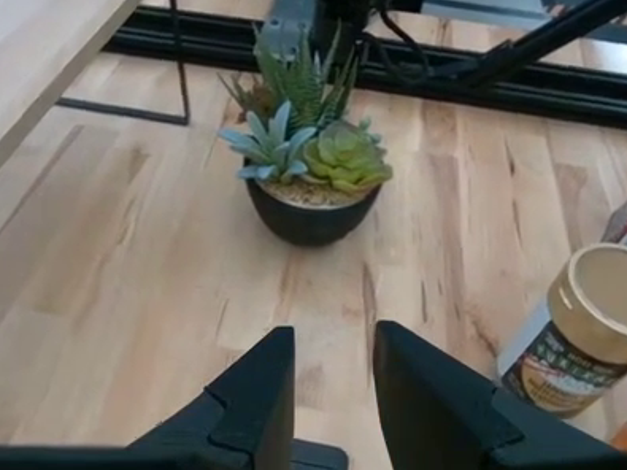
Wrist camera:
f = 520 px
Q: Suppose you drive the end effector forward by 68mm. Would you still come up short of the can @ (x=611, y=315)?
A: yes
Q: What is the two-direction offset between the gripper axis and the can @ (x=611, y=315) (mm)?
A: 150mm to the right / 59mm down
